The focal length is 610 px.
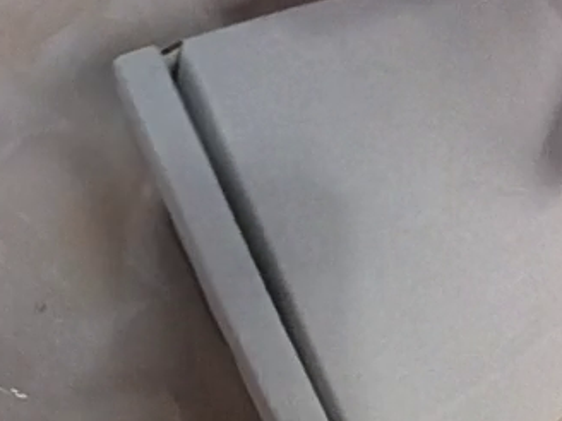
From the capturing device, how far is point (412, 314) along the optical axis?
107 millimetres

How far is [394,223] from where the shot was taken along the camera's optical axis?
109 mm

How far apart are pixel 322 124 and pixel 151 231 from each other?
0.04 m

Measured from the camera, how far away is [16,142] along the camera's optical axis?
0.11 metres

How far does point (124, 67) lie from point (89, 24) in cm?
3.2

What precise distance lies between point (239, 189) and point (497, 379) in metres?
0.06

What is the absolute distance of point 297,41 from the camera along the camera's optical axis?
0.356 ft

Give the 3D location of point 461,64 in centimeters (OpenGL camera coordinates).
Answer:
(3.8, 3.0, -11.9)

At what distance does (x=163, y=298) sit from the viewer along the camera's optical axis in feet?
0.39

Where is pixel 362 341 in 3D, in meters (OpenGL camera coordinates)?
(0.014, -0.023, -0.103)

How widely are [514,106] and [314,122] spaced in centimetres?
4.7

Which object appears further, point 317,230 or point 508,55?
point 508,55

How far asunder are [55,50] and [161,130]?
0.132ft

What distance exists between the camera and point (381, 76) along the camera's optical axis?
0.11 metres

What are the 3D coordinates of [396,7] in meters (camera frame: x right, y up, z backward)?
(0.024, 0.041, -0.117)

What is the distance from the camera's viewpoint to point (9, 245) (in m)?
0.11

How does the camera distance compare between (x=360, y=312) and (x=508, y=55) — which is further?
(x=508, y=55)

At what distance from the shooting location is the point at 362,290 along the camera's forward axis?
0.10 metres

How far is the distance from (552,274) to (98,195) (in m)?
0.10

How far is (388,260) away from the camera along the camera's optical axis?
107 millimetres
